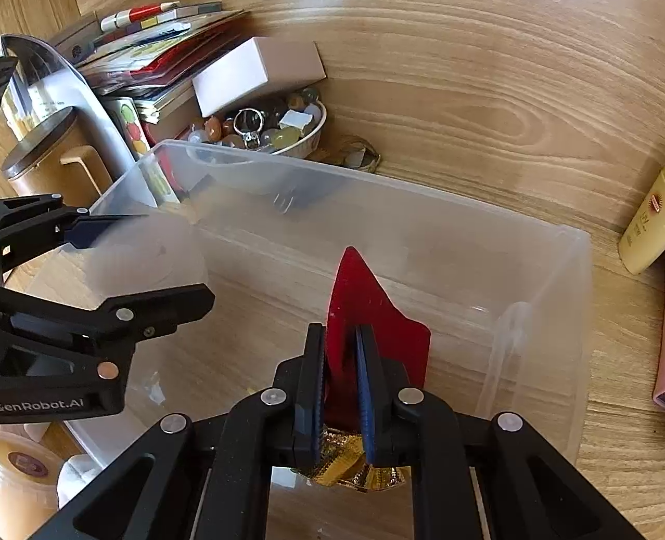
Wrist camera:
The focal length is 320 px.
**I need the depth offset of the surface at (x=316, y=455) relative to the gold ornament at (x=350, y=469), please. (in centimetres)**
-2.5 cm

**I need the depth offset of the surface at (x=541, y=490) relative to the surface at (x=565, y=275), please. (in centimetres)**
-6.1 cm

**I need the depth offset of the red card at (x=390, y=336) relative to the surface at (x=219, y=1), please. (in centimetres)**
-5.6 cm

